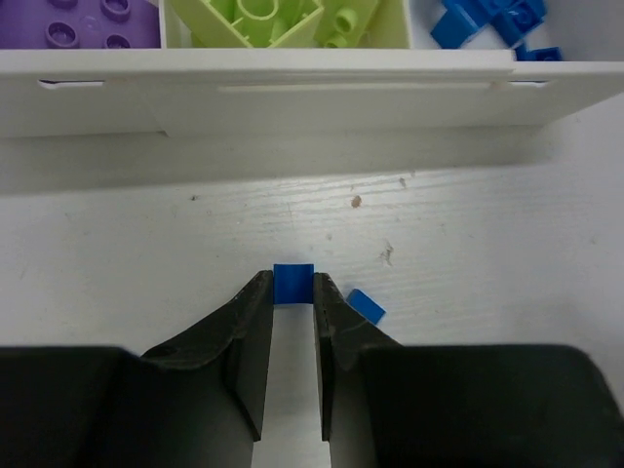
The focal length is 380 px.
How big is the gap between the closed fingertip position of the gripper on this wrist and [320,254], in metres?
0.021

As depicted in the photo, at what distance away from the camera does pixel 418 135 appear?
18.0cm

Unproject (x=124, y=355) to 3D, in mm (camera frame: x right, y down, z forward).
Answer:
(-17, 11, 34)

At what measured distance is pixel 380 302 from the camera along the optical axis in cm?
16.8

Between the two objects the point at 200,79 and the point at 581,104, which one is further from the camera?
the point at 581,104

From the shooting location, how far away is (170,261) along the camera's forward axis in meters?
0.155

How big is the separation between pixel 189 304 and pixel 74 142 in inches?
3.18

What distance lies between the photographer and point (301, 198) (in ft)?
0.548

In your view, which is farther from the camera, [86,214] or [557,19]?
[557,19]

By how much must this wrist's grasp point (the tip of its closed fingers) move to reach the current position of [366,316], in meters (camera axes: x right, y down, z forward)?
(0.027, 0.016, 0.009)

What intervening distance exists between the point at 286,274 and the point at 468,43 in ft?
0.480

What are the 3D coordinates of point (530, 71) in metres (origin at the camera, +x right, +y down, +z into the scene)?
(0.070, -0.054, 0.122)

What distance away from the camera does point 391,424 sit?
0.030m

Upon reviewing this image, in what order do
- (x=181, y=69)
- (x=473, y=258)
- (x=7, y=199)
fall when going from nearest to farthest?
(x=181, y=69)
(x=7, y=199)
(x=473, y=258)

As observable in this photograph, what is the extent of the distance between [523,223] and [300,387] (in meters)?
0.130

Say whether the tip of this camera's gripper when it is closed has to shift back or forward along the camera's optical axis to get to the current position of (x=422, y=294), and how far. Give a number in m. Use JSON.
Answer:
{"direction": "forward", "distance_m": 0.022}

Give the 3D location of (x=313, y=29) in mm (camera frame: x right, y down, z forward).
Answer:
(0, -73, 131)

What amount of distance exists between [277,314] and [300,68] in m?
0.096

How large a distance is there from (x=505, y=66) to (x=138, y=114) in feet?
0.404

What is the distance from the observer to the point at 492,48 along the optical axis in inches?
7.52

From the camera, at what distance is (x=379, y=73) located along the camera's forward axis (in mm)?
113

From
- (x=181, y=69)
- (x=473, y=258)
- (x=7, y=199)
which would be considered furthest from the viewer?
(x=473, y=258)

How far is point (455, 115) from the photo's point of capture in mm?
163

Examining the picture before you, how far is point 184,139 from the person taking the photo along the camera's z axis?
0.529 feet

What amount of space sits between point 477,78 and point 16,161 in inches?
6.86

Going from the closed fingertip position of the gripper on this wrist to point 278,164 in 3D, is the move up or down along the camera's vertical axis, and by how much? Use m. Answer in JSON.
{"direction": "up", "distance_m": 0.049}

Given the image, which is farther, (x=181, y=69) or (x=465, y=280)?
(x=465, y=280)
